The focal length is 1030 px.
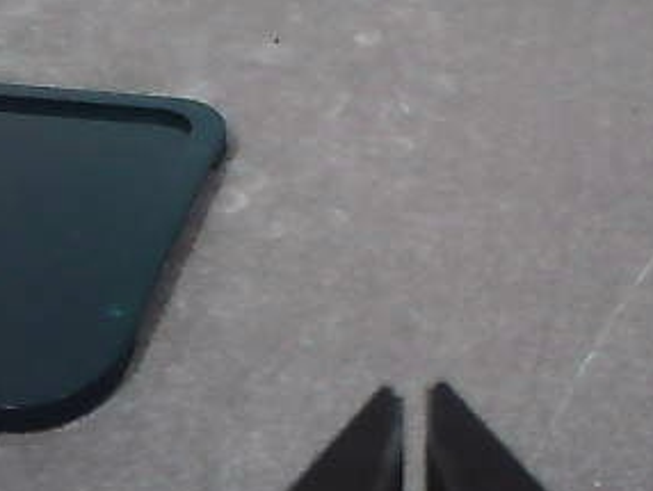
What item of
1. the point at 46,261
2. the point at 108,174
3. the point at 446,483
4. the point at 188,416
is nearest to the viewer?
the point at 446,483

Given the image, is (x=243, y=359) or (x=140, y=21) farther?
(x=140, y=21)

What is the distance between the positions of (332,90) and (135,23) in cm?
10.5

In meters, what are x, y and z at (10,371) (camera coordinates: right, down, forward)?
(-0.084, 0.033, 0.286)

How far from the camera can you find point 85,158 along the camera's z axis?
37.2 cm

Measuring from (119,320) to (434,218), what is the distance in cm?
11.3

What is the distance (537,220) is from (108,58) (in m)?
0.20

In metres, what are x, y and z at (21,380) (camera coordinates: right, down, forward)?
(-0.080, 0.035, 0.283)

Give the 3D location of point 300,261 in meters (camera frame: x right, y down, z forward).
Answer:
(-0.008, 0.005, 0.332)

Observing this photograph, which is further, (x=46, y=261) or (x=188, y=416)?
(x=46, y=261)

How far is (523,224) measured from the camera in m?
0.35

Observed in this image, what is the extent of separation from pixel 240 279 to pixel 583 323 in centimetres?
10.6

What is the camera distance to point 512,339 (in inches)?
11.96

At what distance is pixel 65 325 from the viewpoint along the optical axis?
0.30 m

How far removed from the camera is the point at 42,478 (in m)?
0.26

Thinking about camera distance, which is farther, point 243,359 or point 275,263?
point 275,263

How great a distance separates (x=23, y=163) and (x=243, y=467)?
157 mm

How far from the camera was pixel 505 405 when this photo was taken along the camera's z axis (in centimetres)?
28.3

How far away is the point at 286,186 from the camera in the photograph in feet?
1.20

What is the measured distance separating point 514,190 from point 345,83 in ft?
0.32

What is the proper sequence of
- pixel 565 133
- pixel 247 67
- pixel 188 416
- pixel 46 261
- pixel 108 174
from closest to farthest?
pixel 188 416 < pixel 46 261 < pixel 108 174 < pixel 565 133 < pixel 247 67

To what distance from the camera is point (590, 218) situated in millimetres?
353

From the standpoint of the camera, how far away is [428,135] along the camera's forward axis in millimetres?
395
